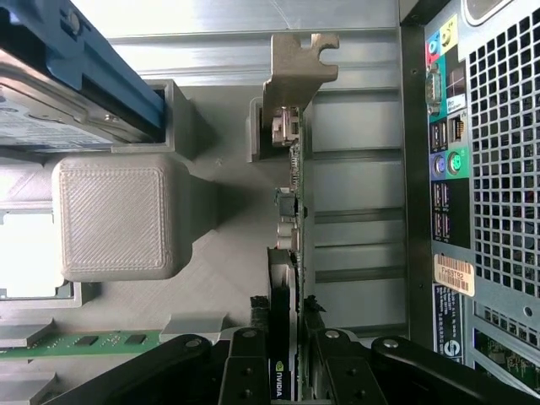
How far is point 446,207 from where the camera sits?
18.9cm

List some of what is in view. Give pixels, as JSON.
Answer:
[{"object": "thin dark card", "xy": [290, 218]}]

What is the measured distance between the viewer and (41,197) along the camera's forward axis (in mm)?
208

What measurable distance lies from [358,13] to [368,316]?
8.02 inches

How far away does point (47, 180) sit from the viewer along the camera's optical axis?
20.8cm

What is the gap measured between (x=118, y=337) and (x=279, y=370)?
0.12 m

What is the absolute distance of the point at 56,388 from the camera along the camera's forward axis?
0.693 ft

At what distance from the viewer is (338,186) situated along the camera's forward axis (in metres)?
0.22

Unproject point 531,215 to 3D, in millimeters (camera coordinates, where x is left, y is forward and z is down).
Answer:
(-105, 131, 4)

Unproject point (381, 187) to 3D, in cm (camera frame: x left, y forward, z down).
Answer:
(-7.5, 22.2, -1.3)

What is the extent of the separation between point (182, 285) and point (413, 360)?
15.8cm

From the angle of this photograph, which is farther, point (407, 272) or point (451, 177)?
point (407, 272)

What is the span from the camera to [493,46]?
0.486 ft

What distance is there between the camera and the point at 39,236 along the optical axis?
19.5cm

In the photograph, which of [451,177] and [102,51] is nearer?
[102,51]

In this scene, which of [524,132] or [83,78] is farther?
[524,132]

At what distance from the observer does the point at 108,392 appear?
0.246ft

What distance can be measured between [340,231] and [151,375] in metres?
0.16
